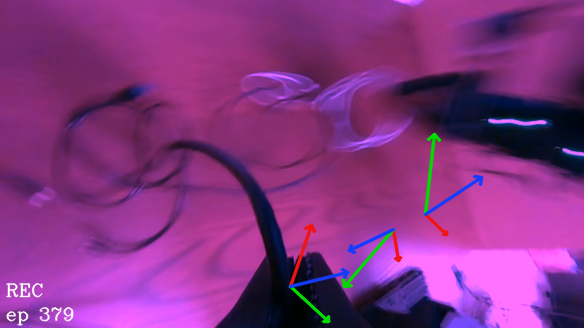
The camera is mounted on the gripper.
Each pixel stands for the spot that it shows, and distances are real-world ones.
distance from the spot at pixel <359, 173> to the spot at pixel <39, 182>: 53 cm
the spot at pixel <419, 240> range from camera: 71 cm
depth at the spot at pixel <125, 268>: 35 cm
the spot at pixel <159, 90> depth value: 42 cm
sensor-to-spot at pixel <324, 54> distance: 66 cm
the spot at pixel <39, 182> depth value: 32 cm
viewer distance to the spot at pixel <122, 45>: 41 cm
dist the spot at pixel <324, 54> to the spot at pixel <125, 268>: 55 cm
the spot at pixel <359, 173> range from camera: 64 cm
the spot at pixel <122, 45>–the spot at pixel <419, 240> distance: 71 cm
